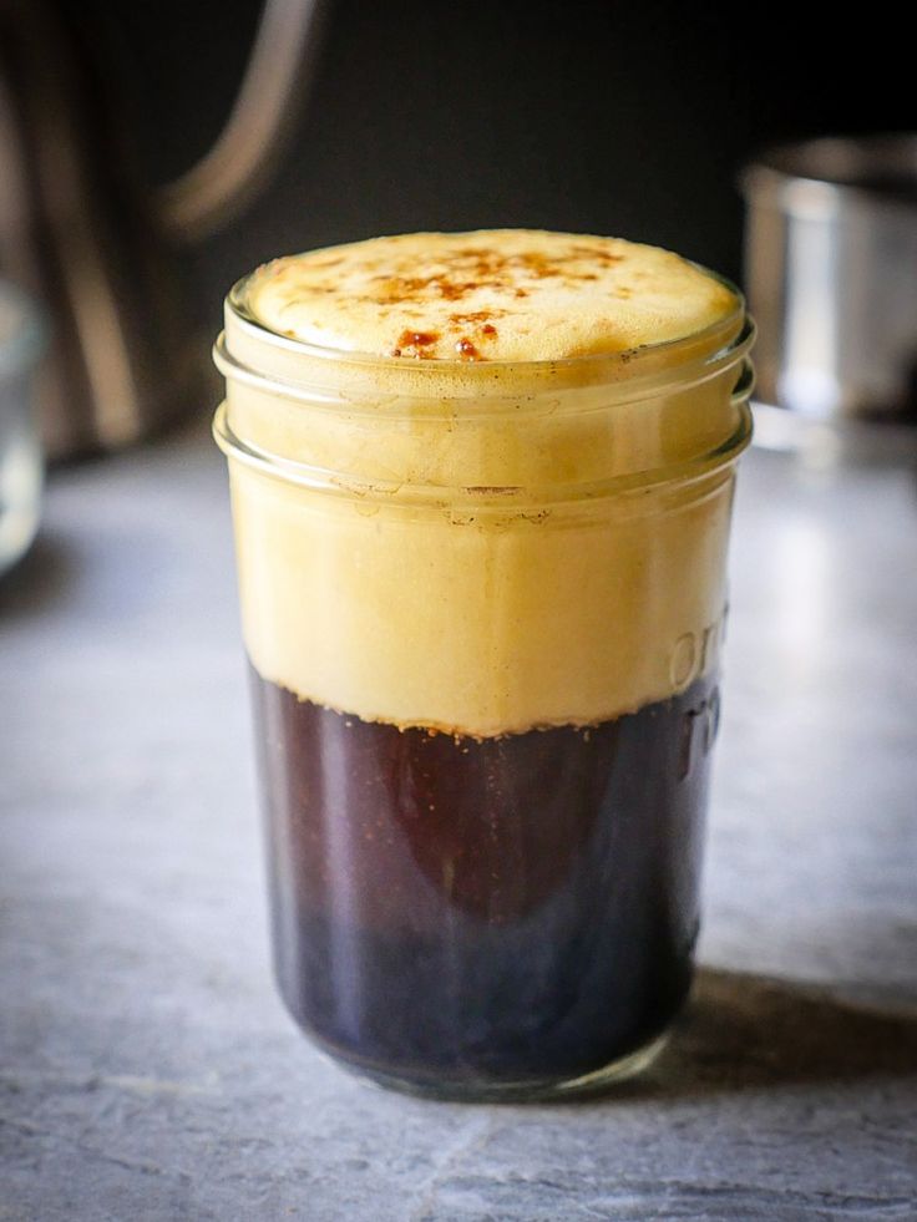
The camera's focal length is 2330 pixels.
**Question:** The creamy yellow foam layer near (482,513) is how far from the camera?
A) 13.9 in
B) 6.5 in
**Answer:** A

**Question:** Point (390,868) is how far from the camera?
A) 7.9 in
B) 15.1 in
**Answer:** B

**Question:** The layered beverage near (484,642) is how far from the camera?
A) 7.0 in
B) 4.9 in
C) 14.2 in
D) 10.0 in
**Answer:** C

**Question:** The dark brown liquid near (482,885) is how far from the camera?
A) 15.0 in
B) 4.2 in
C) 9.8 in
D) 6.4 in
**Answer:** A

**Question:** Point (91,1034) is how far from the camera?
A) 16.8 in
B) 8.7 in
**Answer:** A

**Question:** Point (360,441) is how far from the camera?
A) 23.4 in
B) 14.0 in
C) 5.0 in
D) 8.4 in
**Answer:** B

